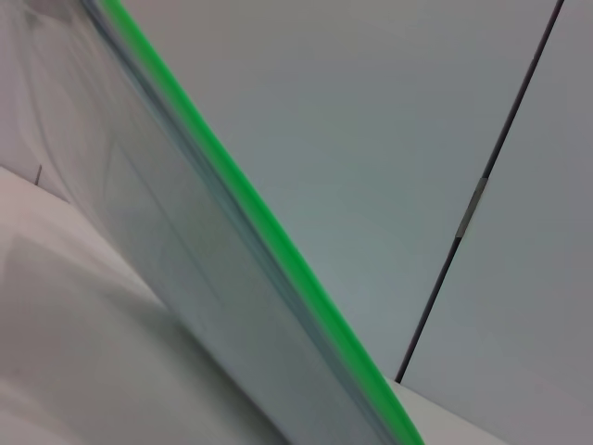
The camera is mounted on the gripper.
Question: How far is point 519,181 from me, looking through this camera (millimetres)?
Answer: About 379 mm.

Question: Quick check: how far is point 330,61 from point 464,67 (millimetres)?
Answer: Just about 100 mm.

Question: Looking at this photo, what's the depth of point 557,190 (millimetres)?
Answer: It's roughly 370 mm from the lens.

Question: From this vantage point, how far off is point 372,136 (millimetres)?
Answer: Maybe 418 mm.

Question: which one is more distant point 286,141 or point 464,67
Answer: Point 286,141, by depth.

